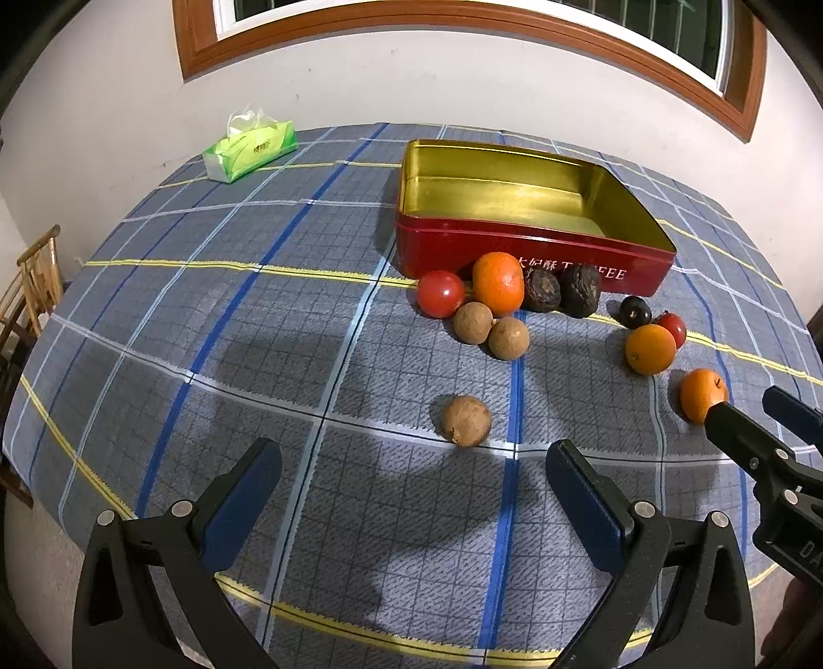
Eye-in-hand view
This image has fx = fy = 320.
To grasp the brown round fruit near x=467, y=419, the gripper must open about 0.9 inches.
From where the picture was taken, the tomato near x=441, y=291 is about 7.4 inches away.
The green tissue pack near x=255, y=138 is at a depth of 13.6 inches.
